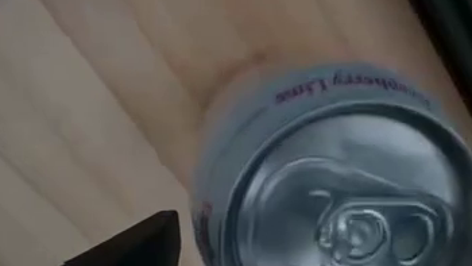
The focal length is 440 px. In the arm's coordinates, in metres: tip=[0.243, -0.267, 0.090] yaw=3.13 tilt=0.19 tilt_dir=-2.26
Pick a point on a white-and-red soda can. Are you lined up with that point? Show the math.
White-and-red soda can: at (340, 223)
Where the gripper would land: (312, 227)
Gap right in the image ≈ 0.000 m
Gap up in the image ≈ 0.010 m
Image right, in the arm's axes = (cos(yaw), sin(yaw)) = (cos(3.13), sin(3.13)) = (-1.000, 0.012)
Image up, in the arm's axes = (-sin(yaw), cos(yaw)) = (-0.012, -1.000)
Move = gap right × image right + gap up × image up = 0.000 × (-1.000, 0.012) + 0.010 × (-0.012, -1.000) = (0.000, -0.010) m
Goal = tip + move = (0.243, -0.267) + (0.000, -0.010) = (0.243, -0.277) m
Distance to move = √(0.000² + (-0.010)²) = 0.010 m
Lined up (within 0.02 m)? 0.010 < 0.02, so yes
